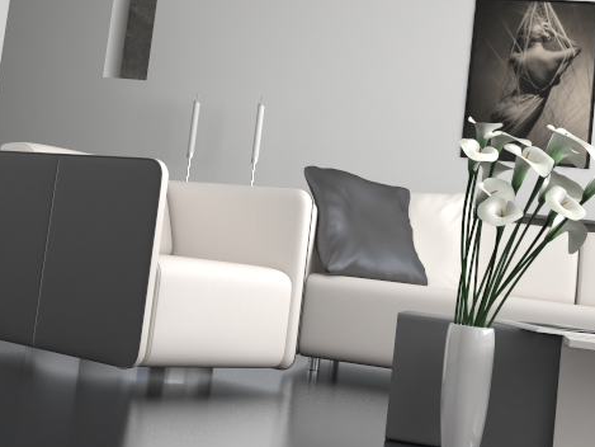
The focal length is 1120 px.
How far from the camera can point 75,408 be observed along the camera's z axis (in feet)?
8.82

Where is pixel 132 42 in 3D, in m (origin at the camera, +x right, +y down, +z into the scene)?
(-1.14, -1.25, 7.60)

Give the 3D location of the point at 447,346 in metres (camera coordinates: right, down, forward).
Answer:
(0.34, 0.28, 2.64)

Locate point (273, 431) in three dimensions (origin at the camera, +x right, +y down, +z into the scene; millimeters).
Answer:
(-60, 497, 2746)

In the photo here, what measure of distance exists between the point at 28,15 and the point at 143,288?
476 cm

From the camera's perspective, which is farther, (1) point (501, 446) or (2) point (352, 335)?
(2) point (352, 335)

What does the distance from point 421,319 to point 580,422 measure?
0.44 metres

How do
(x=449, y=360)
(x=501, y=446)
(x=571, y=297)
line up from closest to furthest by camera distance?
(x=449, y=360), (x=501, y=446), (x=571, y=297)

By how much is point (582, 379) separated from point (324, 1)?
468 centimetres

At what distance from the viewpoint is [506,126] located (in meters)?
6.74

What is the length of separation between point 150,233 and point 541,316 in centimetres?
171

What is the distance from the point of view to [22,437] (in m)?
2.22

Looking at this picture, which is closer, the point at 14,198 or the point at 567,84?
the point at 14,198

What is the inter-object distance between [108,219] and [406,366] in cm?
103

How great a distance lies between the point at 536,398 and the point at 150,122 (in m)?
4.83

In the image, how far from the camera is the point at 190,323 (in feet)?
11.1

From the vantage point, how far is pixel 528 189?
670 centimetres

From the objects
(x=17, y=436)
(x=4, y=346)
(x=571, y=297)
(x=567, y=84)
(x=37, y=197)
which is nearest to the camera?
(x=17, y=436)

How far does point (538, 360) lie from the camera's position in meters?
2.79

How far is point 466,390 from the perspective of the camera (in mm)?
2594

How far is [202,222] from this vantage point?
405 cm

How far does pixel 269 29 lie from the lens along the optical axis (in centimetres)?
710

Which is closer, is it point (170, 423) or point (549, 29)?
point (170, 423)
